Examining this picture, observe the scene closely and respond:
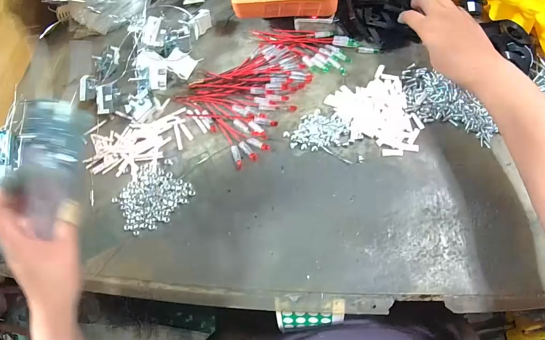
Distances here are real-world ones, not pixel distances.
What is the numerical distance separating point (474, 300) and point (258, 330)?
278 mm

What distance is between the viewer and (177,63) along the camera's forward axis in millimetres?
385

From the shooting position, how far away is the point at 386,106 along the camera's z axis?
353 mm

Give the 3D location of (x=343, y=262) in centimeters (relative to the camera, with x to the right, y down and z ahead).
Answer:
(6.8, 8.8, 30.2)

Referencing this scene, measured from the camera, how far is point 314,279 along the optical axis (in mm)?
298

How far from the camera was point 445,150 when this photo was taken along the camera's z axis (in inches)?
13.23

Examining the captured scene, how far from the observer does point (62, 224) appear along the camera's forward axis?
24.4 centimetres

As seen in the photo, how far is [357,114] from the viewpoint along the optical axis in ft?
1.151

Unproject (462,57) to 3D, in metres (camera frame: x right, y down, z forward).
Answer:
(0.188, -0.127, 0.286)

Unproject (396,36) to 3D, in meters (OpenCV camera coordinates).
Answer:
(0.159, -0.187, 0.398)

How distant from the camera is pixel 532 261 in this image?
278 millimetres

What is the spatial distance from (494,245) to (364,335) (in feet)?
0.599

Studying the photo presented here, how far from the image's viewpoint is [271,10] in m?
0.376

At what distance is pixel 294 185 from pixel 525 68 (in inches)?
13.99

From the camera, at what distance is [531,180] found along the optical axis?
0.235 meters
